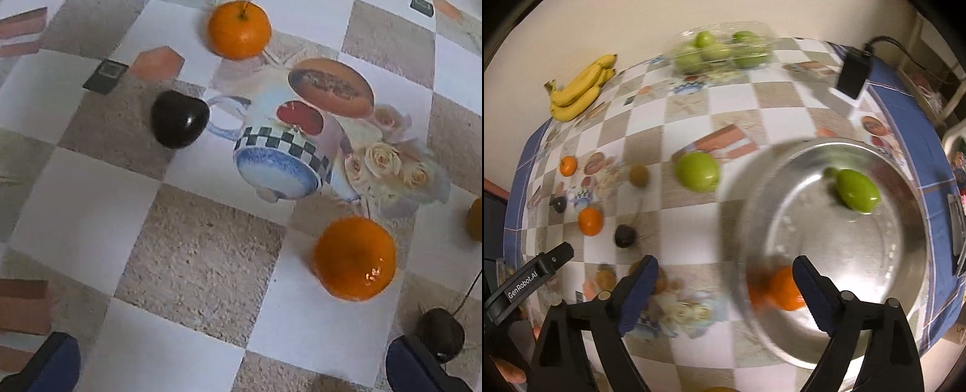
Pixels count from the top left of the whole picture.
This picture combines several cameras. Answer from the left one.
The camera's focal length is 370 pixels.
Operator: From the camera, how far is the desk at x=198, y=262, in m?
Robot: 0.171m.
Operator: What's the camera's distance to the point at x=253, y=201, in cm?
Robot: 18.4cm.
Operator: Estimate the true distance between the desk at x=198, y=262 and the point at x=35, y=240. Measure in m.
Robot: 0.086m.
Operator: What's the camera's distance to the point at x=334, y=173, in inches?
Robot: 7.5in.
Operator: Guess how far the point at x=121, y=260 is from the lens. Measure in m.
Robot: 0.169m.
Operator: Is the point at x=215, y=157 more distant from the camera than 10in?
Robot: No.
